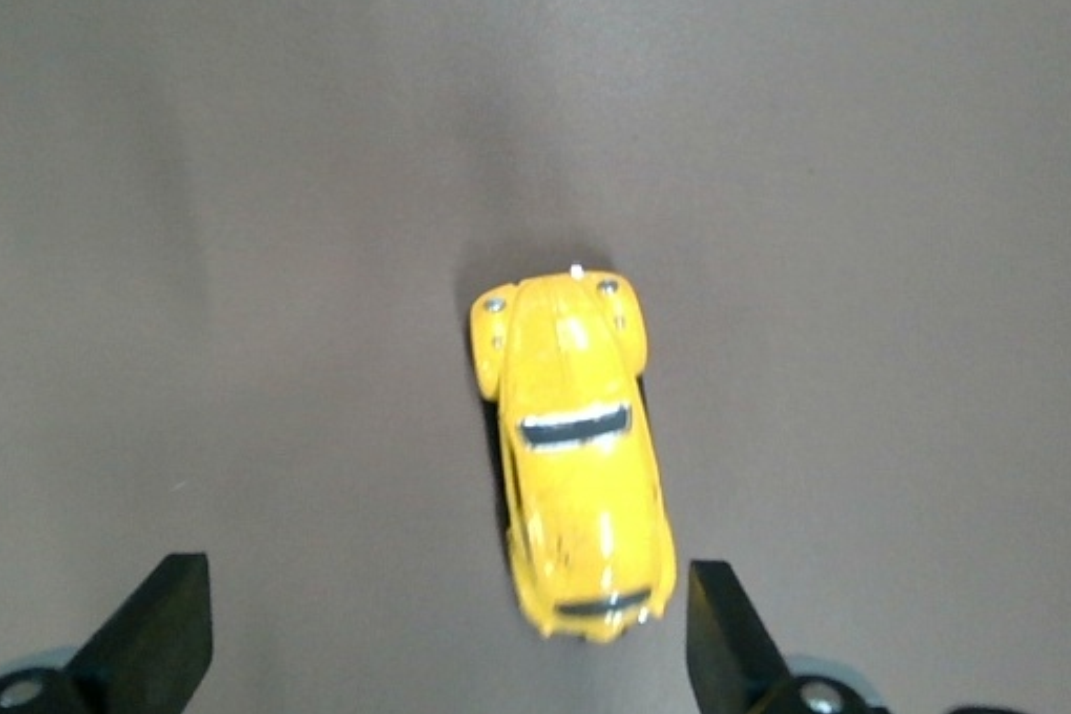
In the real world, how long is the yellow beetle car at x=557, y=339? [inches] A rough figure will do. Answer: 4
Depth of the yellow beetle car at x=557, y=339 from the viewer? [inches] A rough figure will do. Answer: 8
